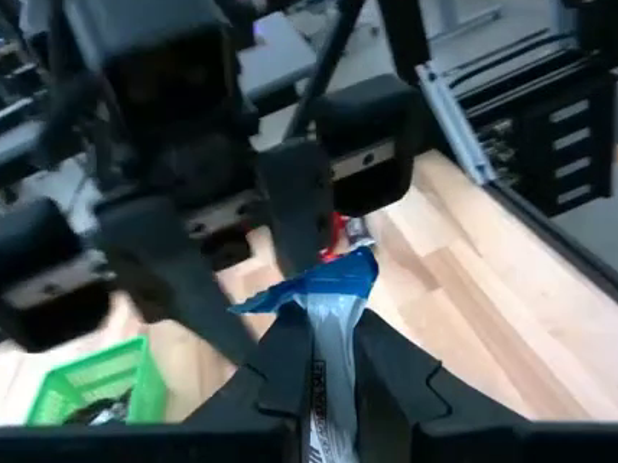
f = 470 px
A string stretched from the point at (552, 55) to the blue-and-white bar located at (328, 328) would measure 67.0 centimetres.
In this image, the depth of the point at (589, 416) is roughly 28.9 centimetres.
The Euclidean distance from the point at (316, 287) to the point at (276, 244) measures 7.7 centimetres.
